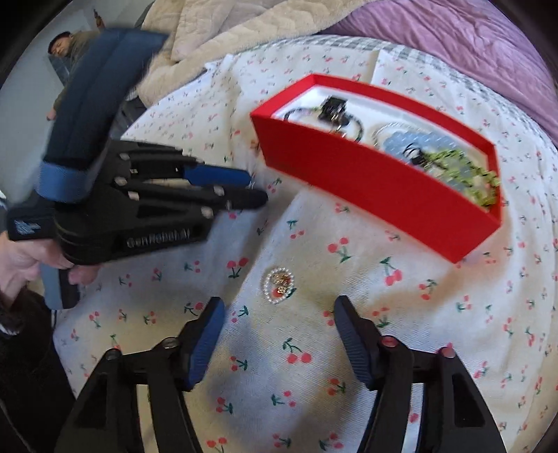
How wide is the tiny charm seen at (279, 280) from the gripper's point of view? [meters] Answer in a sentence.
To grasp the tiny charm seen at (279, 280), the gripper must open about 0.021 m.
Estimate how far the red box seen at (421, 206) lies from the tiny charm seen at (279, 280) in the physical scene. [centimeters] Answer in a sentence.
The segment joining the tiny charm seen at (279, 280) and the red box seen at (421, 206) has a length of 9.7 cm.
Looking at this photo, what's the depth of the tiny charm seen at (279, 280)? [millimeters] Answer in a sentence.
Measured from the camera, the tiny charm seen at (279, 280) is 131 mm away.
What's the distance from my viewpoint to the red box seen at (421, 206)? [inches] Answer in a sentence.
Looking through the camera, the red box seen at (421, 206) is about 4.1 in away.
